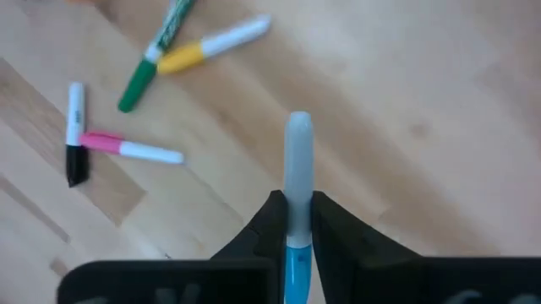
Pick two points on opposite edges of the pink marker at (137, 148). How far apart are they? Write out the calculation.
True size: about 8.8 cm
Edges: (80, 136), (182, 159)
Size in the image = sqrt((182 - 80)^2 + (159 - 136)^2) = 105 px
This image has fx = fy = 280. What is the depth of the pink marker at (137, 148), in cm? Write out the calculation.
Depth = focal length * true size / size in the image = 280 * 8.8 / 105 = 23.5 cm
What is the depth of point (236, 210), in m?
0.226
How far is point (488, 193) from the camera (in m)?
0.197
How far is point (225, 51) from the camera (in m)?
0.203
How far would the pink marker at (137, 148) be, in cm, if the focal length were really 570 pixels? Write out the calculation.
Depth = focal length * true size / size in the image = 570 * 8.8 / 105 = 47.8 cm
